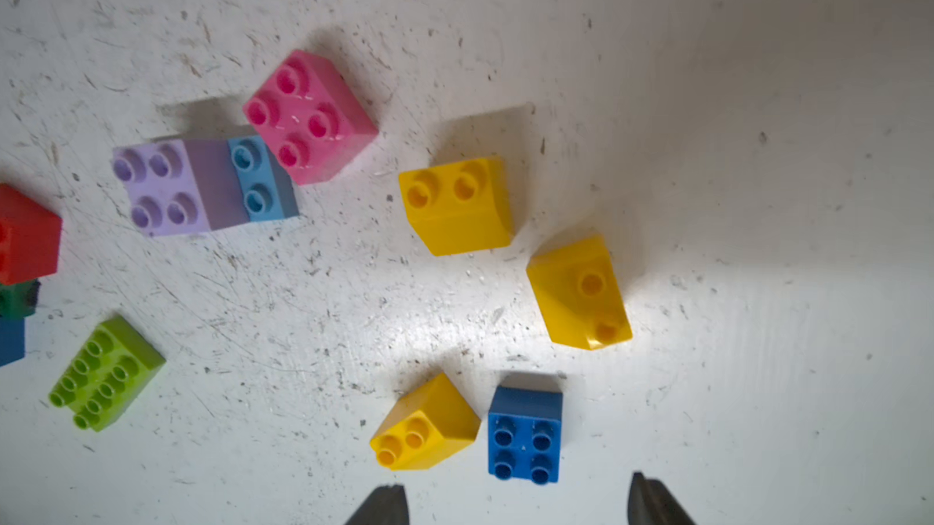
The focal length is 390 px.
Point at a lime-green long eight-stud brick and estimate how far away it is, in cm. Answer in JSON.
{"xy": [113, 366], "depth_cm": 19.6}
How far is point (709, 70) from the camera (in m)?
0.136
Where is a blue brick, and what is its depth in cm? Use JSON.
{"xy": [523, 419], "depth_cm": 16.5}
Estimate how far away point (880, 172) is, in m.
0.139
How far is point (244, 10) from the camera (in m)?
0.154
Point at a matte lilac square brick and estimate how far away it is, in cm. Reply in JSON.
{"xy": [179, 178], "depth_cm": 14.4}
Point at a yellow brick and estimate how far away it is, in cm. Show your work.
Position in the image: (453, 197)
Endpoints: (450, 164), (463, 252)
Size in pixels = sqrt((463 - 450)**2 + (252 - 164)**2) = 89 px
Physical size ~ 3.2 cm
Depth = focal length * physical size / size in pixels = 390 * 3.2 / 89 = 14.0 cm
